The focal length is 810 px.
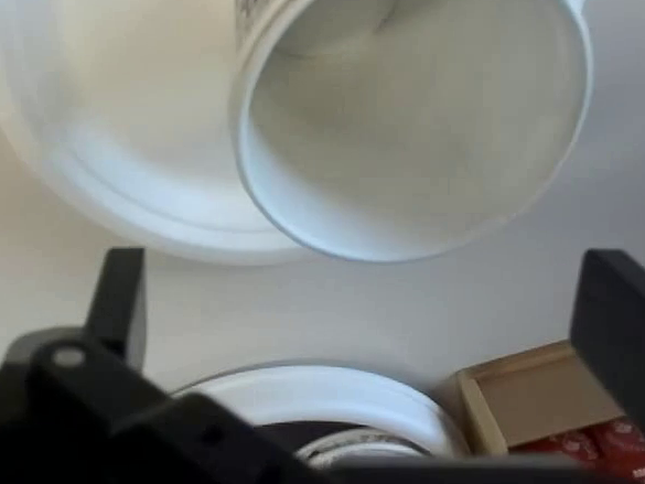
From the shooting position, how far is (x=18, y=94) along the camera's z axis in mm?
274

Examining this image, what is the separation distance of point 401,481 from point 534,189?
12.8 centimetres

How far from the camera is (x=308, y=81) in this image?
0.990ft

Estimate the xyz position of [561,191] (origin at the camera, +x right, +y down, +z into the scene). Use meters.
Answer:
(0.105, -0.023, 0.378)

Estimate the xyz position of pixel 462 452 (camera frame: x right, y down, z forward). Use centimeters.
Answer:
(6.6, 10.2, 41.7)

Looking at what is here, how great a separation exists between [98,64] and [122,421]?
0.724 ft

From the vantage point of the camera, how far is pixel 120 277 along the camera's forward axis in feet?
0.453

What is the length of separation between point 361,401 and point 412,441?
0.031 m

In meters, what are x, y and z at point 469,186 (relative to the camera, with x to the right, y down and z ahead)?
(0.038, -0.015, 0.221)

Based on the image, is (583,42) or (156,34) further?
(156,34)

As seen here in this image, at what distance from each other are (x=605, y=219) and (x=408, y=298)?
9.6cm

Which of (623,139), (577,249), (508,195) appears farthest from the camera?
(577,249)

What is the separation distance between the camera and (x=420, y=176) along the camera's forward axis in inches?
9.09

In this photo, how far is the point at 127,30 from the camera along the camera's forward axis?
0.283 meters

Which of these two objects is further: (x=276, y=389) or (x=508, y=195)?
(x=276, y=389)

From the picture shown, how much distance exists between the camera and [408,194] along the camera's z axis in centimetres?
22.6

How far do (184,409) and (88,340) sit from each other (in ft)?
0.097

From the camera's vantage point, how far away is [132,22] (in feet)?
0.924

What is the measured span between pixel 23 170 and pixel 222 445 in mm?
251

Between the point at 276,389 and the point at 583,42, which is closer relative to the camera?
the point at 583,42

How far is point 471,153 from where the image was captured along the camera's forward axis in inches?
8.89

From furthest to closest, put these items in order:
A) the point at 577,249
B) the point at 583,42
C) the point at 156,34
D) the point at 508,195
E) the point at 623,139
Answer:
the point at 577,249, the point at 623,139, the point at 156,34, the point at 508,195, the point at 583,42

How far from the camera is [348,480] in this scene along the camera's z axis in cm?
9.5
